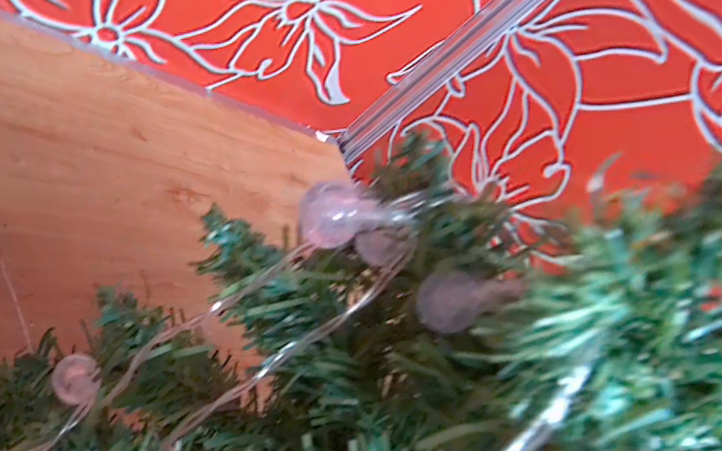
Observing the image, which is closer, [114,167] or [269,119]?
[114,167]

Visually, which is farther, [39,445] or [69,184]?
[69,184]

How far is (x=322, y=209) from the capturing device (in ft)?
0.498

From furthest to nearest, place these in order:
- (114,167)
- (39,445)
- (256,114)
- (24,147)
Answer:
(256,114) → (114,167) → (24,147) → (39,445)

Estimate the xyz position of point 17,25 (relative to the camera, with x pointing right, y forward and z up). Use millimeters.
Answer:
(-335, 526, 182)

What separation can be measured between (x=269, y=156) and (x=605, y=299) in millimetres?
652

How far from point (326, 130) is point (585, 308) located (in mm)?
850

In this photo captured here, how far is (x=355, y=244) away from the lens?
17.0 cm

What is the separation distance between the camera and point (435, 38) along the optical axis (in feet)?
2.915

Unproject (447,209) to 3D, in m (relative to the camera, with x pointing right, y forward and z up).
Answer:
(0.023, 0.170, 0.003)

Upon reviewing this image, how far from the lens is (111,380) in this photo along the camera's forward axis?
0.191 meters

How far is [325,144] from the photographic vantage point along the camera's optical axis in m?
0.897

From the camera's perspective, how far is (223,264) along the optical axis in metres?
0.177

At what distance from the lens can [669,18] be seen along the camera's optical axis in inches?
30.93

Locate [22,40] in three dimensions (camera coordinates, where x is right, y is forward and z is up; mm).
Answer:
(-311, 497, 159)

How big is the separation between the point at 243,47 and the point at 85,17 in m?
0.199

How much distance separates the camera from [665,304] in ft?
0.417

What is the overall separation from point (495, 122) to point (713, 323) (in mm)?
766

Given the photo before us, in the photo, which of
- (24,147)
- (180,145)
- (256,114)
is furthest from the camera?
(256,114)

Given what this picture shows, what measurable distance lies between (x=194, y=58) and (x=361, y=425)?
603 mm

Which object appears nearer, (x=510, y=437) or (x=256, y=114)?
(x=510, y=437)

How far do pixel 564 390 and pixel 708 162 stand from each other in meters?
0.709

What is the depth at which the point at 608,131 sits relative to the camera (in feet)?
2.636
